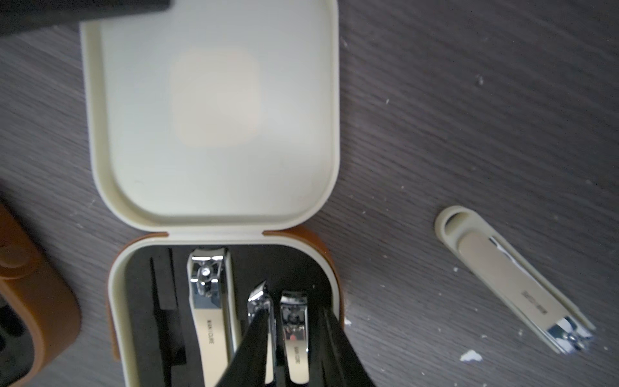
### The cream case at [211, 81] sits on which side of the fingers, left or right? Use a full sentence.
To reach the cream case at [211, 81], the hand has to go left.

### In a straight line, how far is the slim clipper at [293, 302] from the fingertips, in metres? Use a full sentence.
Measured from the fingertips, the slim clipper at [293, 302] is 0.009 m away.

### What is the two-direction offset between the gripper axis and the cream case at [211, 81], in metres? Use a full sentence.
Aligning the claw with the cream case at [211, 81] in the gripper's frame takes 0.041 m left and 0.087 m up.

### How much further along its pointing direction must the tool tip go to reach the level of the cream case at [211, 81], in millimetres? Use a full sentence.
The approach-axis offset between the TCP and the cream case at [211, 81] is 43 mm.

